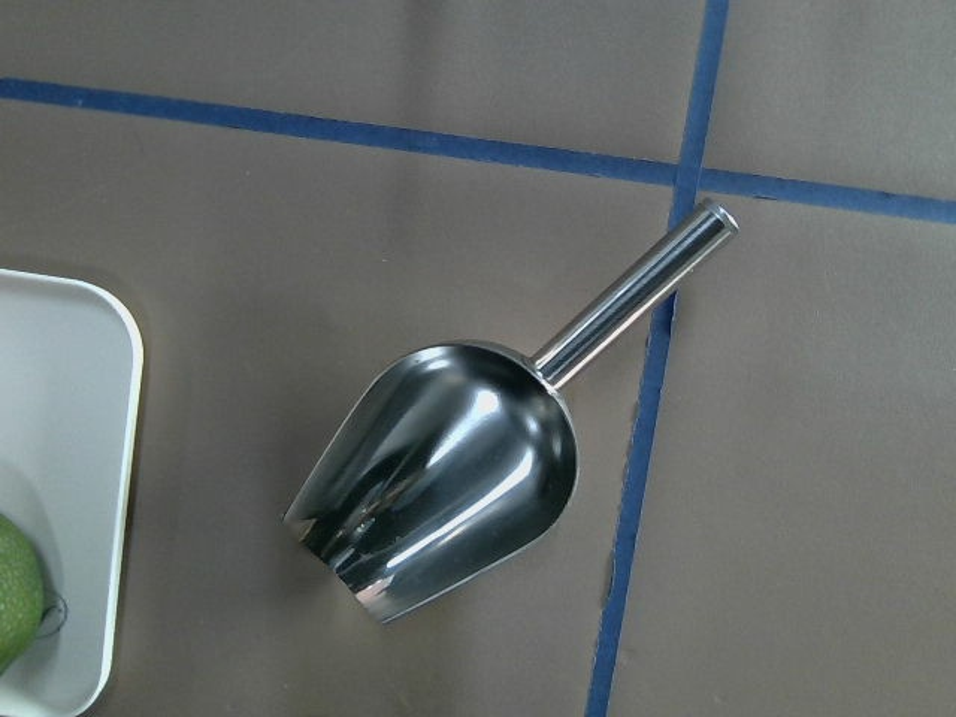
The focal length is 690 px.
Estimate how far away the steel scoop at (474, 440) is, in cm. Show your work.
Actual size ≈ 23.3 cm
Edge pixels: (339, 575), (713, 202)
Size in the image = sqrt((713 - 339)^2 + (575 - 202)^2) = 528 px
Depth = focal length * actual size / size in the image = 690 * 23.3 / 528 = 30.4 cm
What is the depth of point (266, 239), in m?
0.33
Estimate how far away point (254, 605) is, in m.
0.35
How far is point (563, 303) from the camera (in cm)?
32.5
